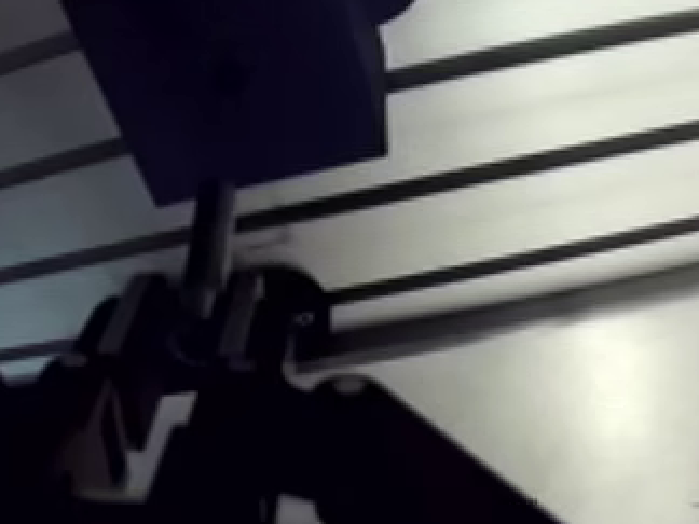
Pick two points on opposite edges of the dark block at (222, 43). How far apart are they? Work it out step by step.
Physical span ≈ 7.6 cm
Opposite edges: (97, 79), (359, 6)
Span in the image = √((359 - 97)² + (79 - 6)²) = 272 px
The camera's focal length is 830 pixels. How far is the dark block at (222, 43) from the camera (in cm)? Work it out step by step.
Distance from the camera = focal length × physical span / span in the image = 830 × 7.6 / 272 = 23.2 cm
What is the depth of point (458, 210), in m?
0.340
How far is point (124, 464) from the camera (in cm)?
14.3
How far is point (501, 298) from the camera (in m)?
0.373
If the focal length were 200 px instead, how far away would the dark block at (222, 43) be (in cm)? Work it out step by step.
Distance from the camera = focal length × physical span / span in the image = 200 × 7.6 / 272 = 5.6 cm
